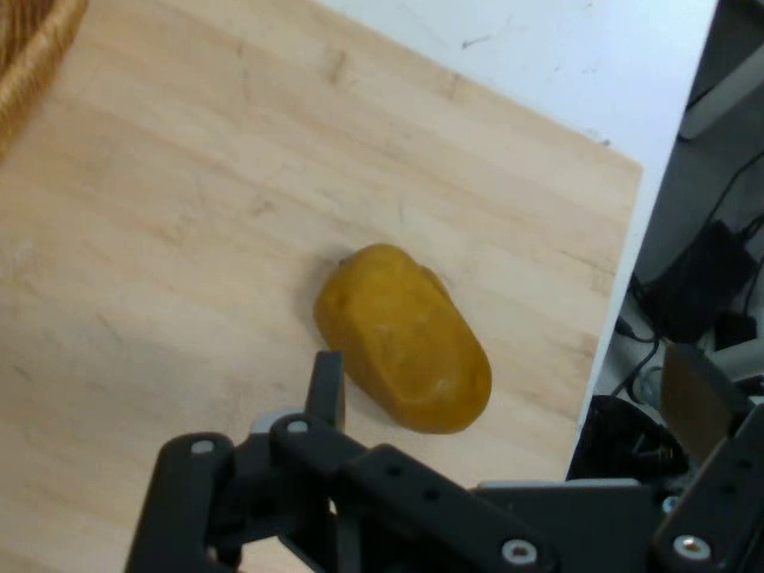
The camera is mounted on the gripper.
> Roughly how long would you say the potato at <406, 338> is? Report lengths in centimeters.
9.0
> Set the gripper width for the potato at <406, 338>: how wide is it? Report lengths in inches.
2.2
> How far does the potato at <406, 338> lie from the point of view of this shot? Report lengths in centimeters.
30.5
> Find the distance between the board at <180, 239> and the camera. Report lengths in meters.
0.343
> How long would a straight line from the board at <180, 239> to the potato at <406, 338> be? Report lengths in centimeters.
12.1
